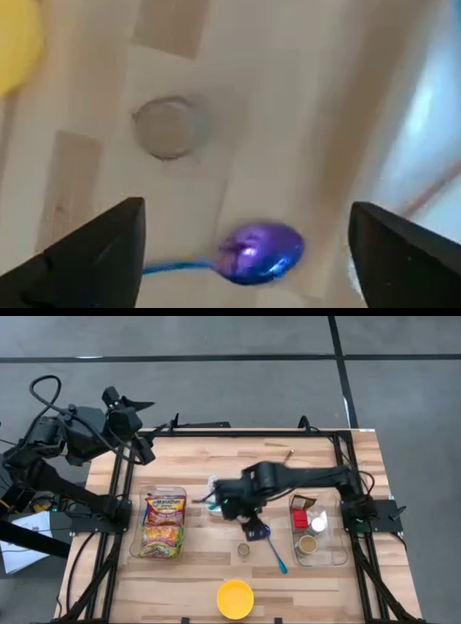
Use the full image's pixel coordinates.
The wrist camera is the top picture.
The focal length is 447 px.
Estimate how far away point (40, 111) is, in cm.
33.3
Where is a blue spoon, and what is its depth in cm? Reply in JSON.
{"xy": [248, 253], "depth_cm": 31.4}
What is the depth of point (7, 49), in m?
0.32
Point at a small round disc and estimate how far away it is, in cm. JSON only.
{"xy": [167, 123], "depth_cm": 26.7}
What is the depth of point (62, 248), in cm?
7.6
